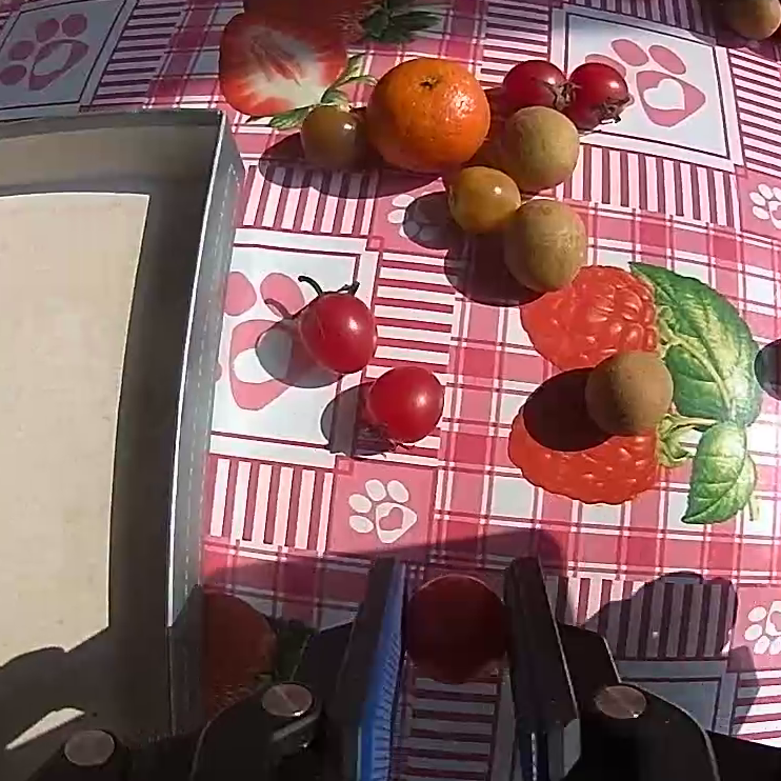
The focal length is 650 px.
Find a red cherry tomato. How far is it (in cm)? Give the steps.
Pixel: (406, 401)
Endpoints: (379, 429), (432, 375)
Size in the image = √((432 - 379)² + (429 - 375)²) = 76 px
True size ≈ 2.1 cm
Depth = focal length · true size / size in the image = 650 · 2.1 / 76 = 18.0 cm
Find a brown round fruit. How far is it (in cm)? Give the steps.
Pixel: (546, 231)
Endpoints: (524, 285), (564, 204)
Size in the image = √((564 - 524)² + (285 - 204)²) = 90 px
True size ≈ 2.8 cm
Depth = focal length · true size / size in the image = 650 · 2.8 / 90 = 20.2 cm
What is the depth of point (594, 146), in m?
0.218
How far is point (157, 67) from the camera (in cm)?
21.5
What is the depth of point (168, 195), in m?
0.201
